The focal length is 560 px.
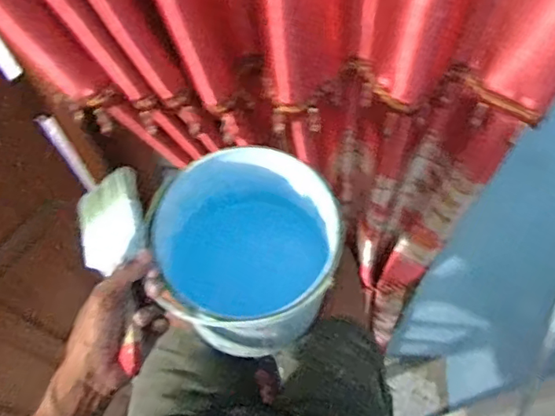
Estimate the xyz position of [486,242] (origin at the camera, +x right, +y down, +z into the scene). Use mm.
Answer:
(738, 124, 1971)

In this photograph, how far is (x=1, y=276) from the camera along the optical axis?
1138 mm

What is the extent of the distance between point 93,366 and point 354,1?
1.568 ft

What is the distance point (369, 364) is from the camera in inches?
25.90

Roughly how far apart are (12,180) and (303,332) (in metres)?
0.672

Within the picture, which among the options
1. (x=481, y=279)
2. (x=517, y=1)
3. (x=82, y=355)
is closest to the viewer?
(x=82, y=355)

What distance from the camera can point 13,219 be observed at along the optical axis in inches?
42.84

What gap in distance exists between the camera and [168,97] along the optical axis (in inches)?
27.90

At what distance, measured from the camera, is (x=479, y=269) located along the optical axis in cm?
201.7

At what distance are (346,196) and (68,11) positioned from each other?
691 mm

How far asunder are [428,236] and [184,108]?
664 mm

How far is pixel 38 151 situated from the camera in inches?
40.97

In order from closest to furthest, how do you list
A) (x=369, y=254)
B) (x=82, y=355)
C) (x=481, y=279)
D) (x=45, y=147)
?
1. (x=82, y=355)
2. (x=45, y=147)
3. (x=369, y=254)
4. (x=481, y=279)

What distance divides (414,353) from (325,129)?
173.3 cm

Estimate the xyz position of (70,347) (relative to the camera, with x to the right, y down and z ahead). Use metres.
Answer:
(-0.173, 0.117, 0.466)

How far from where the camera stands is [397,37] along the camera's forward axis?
2.067 feet

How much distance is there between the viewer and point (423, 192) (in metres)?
1.034

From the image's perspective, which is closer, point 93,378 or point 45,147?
point 93,378

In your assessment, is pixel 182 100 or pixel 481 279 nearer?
pixel 182 100

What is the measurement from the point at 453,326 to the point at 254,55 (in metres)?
1.782

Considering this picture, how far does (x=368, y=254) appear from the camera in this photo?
4.091 ft

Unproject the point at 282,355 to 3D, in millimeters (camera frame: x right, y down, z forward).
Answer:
(6, 176, 665)
